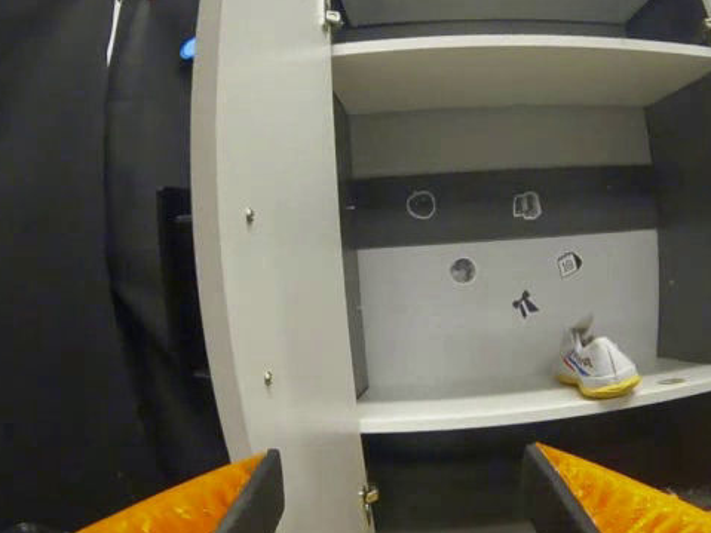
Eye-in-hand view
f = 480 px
Ranking pixel (365, 420) and pixel (449, 398) by depth, the farther comes out as pixel (449, 398).
Subtracting the depth of pixel (471, 404) from that of pixel (141, 153) gives 39.6 centimetres.
As for pixel (402, 382) and pixel (693, 492), the farther away is pixel (402, 382).
